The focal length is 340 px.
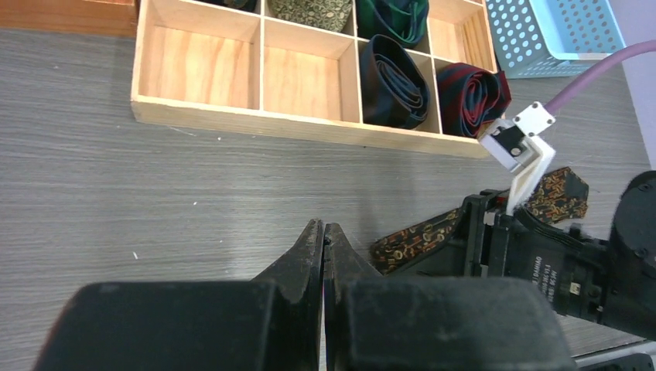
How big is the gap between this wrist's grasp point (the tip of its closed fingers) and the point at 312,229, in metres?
0.018

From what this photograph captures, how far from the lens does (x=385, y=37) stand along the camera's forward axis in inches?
14.78

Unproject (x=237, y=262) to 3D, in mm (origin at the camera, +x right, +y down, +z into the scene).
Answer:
(-89, 74, 330)

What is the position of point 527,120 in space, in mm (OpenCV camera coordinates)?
(137, -46, 227)

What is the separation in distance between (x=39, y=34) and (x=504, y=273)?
449mm

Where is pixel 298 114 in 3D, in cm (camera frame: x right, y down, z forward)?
(-3.4, -8.5, 38.5)

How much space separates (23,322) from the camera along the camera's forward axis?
0.261 meters

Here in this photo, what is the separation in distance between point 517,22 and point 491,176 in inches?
9.34

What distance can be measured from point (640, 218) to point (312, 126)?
0.868ft

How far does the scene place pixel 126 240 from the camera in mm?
299

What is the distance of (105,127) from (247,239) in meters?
0.171

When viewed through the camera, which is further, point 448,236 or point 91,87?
point 91,87

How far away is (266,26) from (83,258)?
285 mm

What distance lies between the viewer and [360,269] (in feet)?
0.289

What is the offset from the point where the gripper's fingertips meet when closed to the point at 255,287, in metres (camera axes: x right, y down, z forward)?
(-0.005, -0.007, -0.114)

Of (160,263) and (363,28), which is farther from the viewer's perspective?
(363,28)

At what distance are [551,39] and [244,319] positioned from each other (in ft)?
2.549

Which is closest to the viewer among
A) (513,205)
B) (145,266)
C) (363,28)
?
(513,205)

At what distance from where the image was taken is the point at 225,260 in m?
0.326

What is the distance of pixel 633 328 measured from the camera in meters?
0.197

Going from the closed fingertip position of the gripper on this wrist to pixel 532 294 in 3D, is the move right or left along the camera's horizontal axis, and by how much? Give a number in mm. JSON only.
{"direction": "right", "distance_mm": 23}

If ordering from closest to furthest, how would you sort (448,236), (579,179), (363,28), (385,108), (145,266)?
(448,236), (145,266), (385,108), (363,28), (579,179)

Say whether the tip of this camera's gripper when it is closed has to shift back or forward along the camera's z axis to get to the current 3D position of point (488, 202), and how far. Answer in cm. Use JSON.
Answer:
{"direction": "forward", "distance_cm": 9.2}

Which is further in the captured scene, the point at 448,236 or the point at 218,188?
the point at 218,188

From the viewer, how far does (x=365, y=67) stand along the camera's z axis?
36.7 cm

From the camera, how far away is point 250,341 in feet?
0.104

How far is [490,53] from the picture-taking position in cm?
46.9
